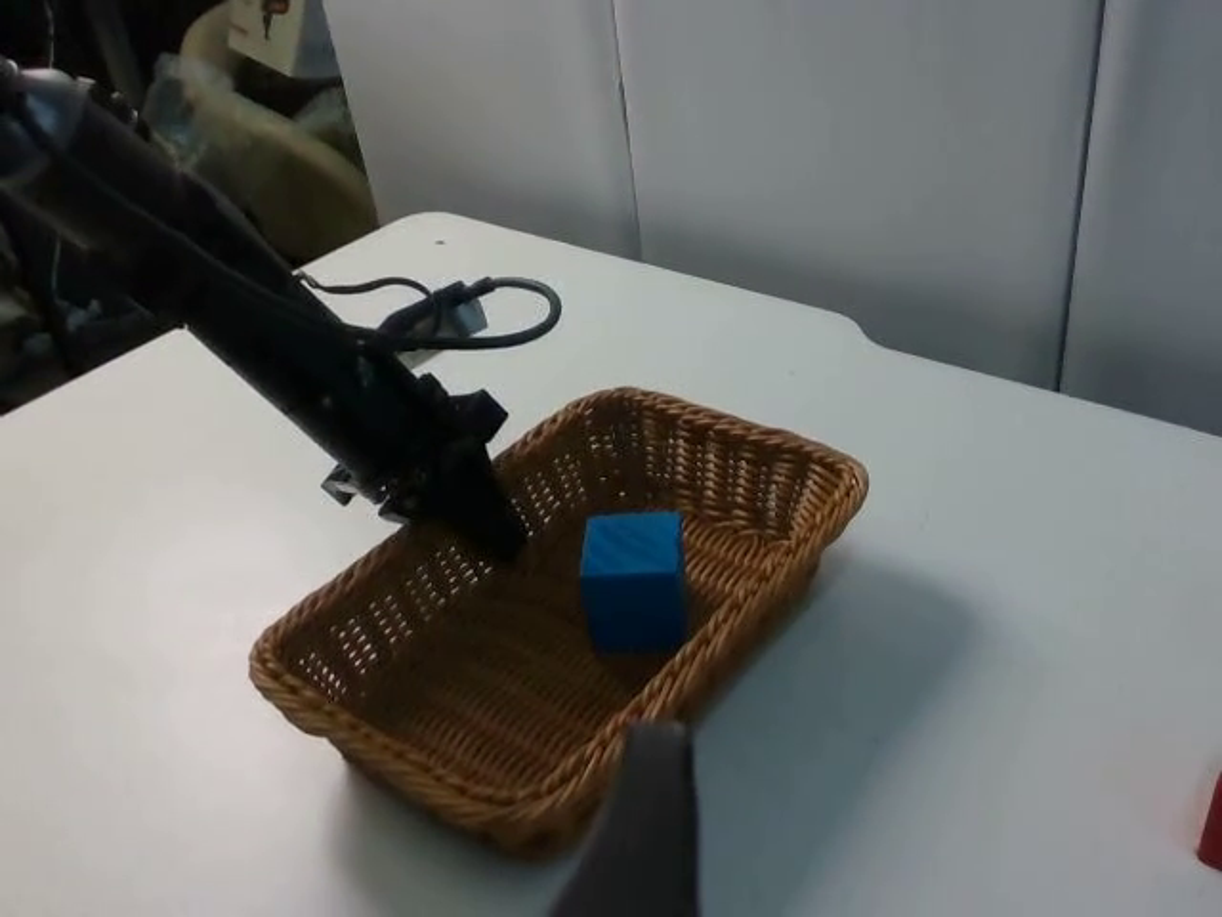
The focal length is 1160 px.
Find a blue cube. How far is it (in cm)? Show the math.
Position in the image: (631, 575)
Opposite edges: (630, 512), (636, 651)
Span in pixels = sqrt((636 - 630)^2 + (651 - 512)^2) = 139 px
Physical span ≈ 7.3 cm
Distance = focal length * physical span / span in pixels = 1160 * 7.3 / 139 = 60.9 cm
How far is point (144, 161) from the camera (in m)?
0.50
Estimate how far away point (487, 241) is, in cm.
110.0
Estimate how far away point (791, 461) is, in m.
0.66
